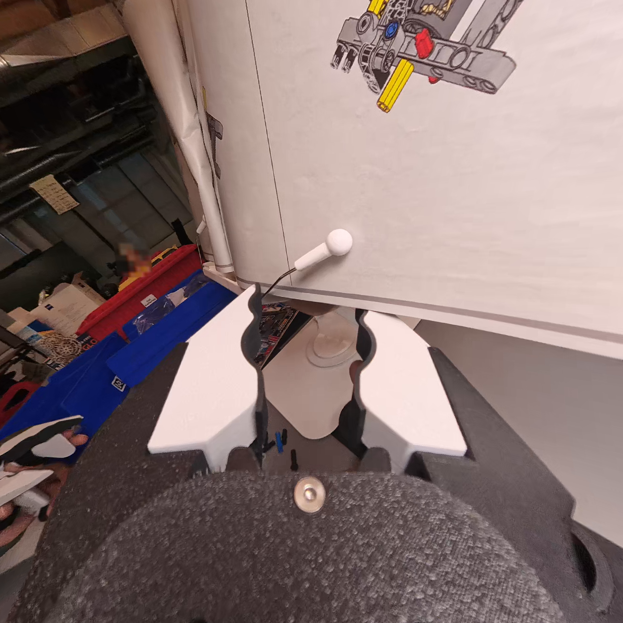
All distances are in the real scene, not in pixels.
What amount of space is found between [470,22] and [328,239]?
0.066 m

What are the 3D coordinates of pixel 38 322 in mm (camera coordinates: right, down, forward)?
(-1049, 43, 1003)

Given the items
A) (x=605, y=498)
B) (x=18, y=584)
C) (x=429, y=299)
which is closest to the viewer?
(x=429, y=299)

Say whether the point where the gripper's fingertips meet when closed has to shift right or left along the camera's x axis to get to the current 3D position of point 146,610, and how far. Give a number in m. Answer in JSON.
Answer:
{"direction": "left", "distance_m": 0.024}

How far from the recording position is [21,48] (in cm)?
233.7

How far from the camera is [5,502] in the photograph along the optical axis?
0.885ft

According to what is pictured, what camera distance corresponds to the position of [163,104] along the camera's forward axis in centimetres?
19.9

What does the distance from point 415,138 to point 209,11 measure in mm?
111

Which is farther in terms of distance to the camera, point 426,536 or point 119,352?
point 119,352

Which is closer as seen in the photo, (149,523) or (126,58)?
(149,523)

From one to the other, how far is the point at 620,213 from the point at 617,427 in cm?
18.5

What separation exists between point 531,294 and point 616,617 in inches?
6.52

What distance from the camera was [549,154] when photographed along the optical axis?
62mm

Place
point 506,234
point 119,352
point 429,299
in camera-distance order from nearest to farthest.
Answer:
1. point 506,234
2. point 429,299
3. point 119,352

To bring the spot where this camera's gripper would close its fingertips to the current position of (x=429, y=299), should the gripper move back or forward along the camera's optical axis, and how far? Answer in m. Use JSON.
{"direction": "back", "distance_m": 0.060}

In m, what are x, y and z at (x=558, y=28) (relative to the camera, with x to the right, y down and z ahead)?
(0.051, -0.059, 0.054)

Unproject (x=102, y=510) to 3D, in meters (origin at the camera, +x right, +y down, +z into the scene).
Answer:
(-0.040, 0.038, 0.051)

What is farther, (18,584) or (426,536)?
(18,584)

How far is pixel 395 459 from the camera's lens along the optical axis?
0.219 ft

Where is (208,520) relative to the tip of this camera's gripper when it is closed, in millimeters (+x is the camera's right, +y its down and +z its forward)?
(-18, 51, -107)

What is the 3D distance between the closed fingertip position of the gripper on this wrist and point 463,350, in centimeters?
18.5

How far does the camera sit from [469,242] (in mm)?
79

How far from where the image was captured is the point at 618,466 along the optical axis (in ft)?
0.493

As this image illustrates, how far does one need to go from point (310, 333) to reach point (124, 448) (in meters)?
0.340

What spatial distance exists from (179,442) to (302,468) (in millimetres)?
221

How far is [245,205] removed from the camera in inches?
5.48

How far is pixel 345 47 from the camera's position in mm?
82
